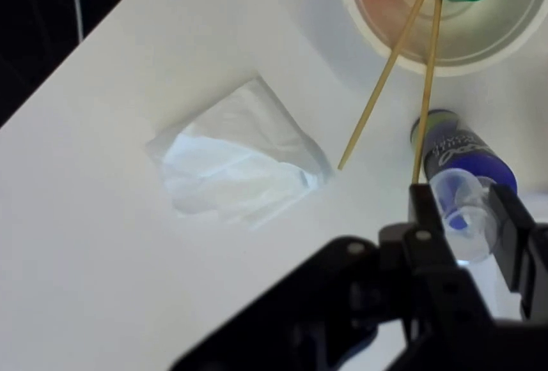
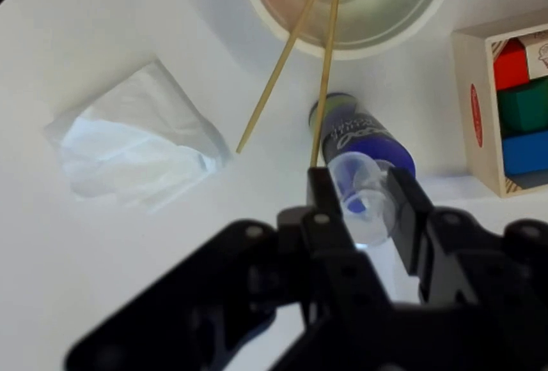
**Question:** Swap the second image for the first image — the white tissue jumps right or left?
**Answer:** Right.

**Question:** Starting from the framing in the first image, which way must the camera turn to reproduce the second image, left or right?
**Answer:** Right.

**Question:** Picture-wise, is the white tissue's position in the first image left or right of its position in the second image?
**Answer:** Right.

